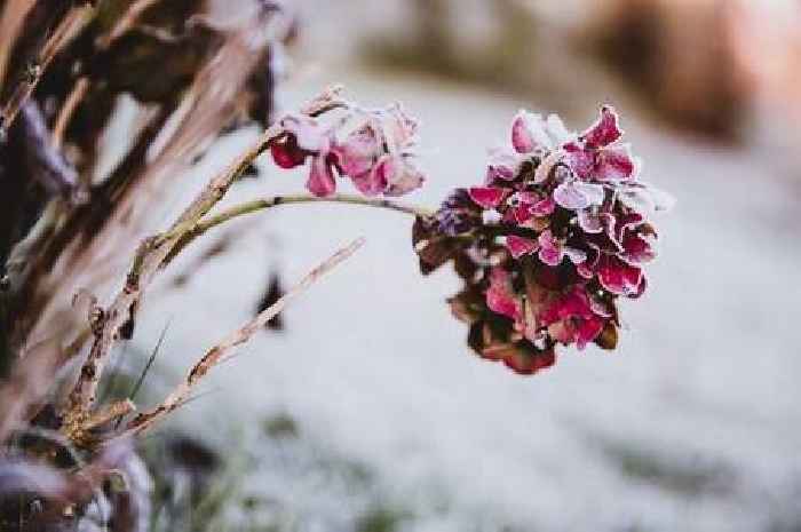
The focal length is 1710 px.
- What's farther from the viewpoint: the spot at pixel [87, 64] or the pink petal at pixel [358, 152]? Answer in a sentence.
- The spot at pixel [87, 64] is deeper.
- Report the depth value at the curved stem at pixel [279, 201]. A rough figure will do. Answer in a sentence.
- I'd say 82 centimetres.
- What's the distance to the dried stem at pixel [159, 255] from the camera position? A rough figure will do. Tell me briefly.
- 81 centimetres, roughly.
- What is the depth value of the spot at pixel [36, 50]? A rough figure will do. Answer in a sentence.
- The spot at pixel [36, 50] sits about 82 centimetres away.
- What distance is there between the pink petal at pixel [358, 152] and the dried stem at pixel [159, 255]? A rough figure will do. Tell me briefly.
- ~11 centimetres
- Tell me the distance between the camera and the spot at pixel [439, 251]. A rough figure will do. Tell me briefly.
- Looks like 86 centimetres.
- depth of the spot at pixel [429, 224]
A rough figure will do. Answer in a sentence.
- It's about 85 centimetres away.
